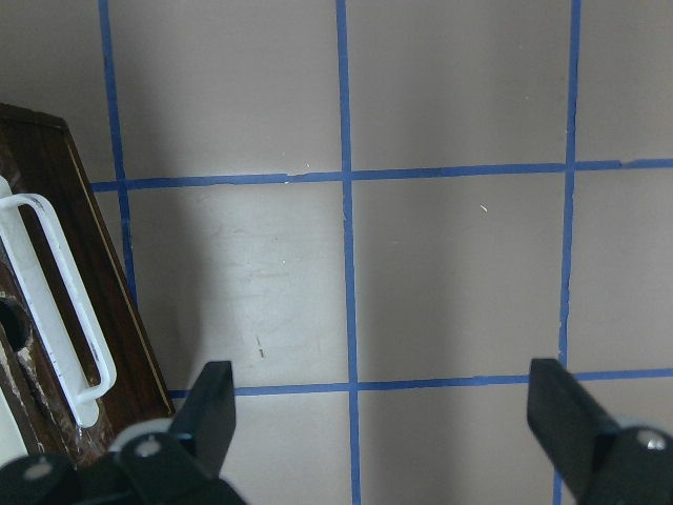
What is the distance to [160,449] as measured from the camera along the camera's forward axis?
99mm

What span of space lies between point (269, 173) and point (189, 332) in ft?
0.65

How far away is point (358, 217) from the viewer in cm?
52.5

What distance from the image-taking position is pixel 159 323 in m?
0.54

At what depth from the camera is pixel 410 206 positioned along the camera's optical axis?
20.62 inches

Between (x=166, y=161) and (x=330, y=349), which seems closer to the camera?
(x=166, y=161)

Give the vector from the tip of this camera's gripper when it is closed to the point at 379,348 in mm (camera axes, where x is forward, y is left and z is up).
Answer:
(390, -26, -71)

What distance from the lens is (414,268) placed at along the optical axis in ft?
1.75

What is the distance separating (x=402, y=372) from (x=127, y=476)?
485mm

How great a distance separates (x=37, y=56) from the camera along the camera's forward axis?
49.1cm

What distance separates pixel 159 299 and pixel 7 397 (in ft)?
0.72

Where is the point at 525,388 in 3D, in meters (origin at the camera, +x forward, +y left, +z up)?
(0.561, -0.205, -0.157)

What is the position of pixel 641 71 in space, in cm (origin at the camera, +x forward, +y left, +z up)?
(50.4, -30.6, 18.5)

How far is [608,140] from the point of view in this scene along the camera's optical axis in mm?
516

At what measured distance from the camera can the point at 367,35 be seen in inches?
19.46

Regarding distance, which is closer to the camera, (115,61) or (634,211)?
(115,61)

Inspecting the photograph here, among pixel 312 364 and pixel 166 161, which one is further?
pixel 312 364

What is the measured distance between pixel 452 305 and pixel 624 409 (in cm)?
24.0

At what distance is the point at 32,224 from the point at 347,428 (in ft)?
1.25

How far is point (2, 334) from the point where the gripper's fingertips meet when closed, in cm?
29.6

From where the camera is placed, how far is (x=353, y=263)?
1.748ft

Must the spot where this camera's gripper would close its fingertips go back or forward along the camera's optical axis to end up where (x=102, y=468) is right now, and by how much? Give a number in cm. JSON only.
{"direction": "back", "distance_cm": 5.9}

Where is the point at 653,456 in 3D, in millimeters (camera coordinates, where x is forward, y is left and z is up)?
(93, -59, -39)

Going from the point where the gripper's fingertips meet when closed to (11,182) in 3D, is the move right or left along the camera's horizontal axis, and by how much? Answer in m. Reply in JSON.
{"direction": "left", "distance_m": 0.272}

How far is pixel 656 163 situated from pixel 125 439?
585mm
